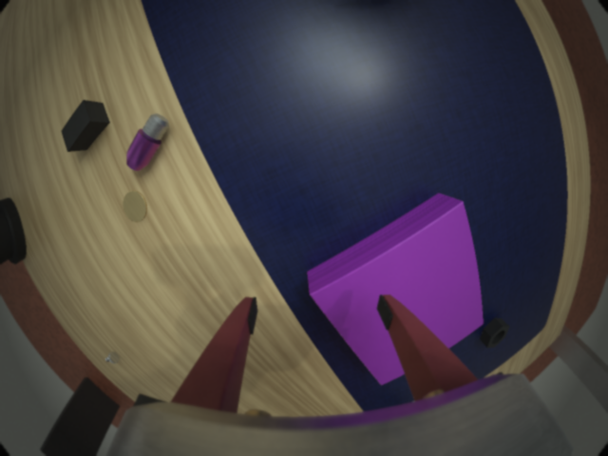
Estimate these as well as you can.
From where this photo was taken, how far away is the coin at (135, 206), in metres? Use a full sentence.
In this image, the depth of the coin at (135, 206) is roughly 0.133 metres.
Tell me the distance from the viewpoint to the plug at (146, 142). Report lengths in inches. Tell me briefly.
The plug at (146, 142) sits 4.2 inches from the camera.
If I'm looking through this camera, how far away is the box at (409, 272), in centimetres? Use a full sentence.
The distance from the camera to the box at (409, 272) is 12.5 centimetres.
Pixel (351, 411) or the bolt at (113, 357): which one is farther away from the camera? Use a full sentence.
Of the two, pixel (351, 411) and the bolt at (113, 357), the farther is pixel (351, 411).
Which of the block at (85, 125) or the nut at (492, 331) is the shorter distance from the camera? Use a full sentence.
Looking at the block at (85, 125) and the nut at (492, 331), the camera sits closer to the block.
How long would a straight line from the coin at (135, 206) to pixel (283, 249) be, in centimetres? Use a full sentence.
A string stretched from the coin at (135, 206) to pixel (283, 249) would measure 11.1 centimetres.
